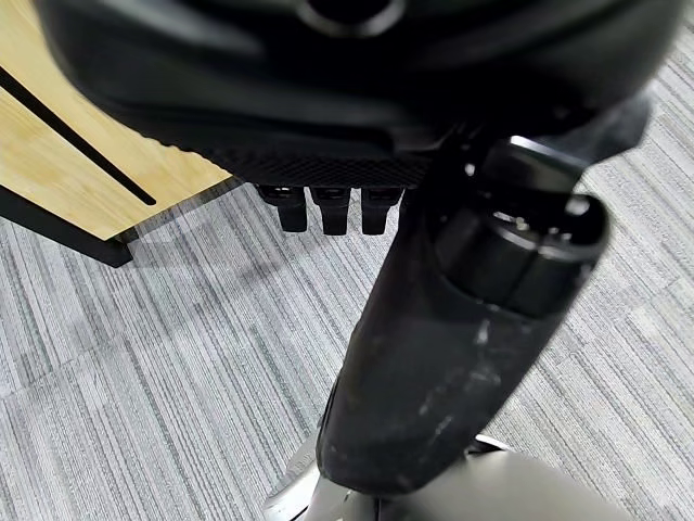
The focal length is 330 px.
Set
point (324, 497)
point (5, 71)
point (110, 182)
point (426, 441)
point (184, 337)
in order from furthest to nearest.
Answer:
point (184, 337) → point (110, 182) → point (5, 71) → point (324, 497) → point (426, 441)

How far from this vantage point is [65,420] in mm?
581

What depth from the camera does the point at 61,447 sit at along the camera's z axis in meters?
0.569

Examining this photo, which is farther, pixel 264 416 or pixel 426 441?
pixel 264 416

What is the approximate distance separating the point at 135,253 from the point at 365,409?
758 mm

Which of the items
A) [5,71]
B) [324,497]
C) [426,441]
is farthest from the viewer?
[5,71]

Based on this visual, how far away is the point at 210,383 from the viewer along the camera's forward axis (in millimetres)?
597

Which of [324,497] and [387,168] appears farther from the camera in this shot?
[324,497]

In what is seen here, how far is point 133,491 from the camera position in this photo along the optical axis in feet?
1.800

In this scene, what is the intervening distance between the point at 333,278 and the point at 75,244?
17.39 inches

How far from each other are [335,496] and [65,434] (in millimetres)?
712

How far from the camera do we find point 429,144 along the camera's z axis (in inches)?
2.32

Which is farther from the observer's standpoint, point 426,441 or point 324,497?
point 324,497

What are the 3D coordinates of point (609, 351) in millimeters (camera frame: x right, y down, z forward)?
(458, 141, 609)

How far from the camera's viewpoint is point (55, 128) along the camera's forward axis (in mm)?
393

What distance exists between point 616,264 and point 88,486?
104.3 centimetres

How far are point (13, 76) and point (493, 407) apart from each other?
514mm

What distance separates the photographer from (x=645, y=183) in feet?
2.337

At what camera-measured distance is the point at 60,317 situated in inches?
24.99

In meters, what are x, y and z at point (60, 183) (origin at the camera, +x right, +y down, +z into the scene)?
(-0.417, -0.125, 0.456)

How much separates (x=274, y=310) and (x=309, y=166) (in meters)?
0.586

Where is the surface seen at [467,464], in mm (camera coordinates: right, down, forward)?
(35, 63, 110)

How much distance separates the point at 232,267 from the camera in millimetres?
662
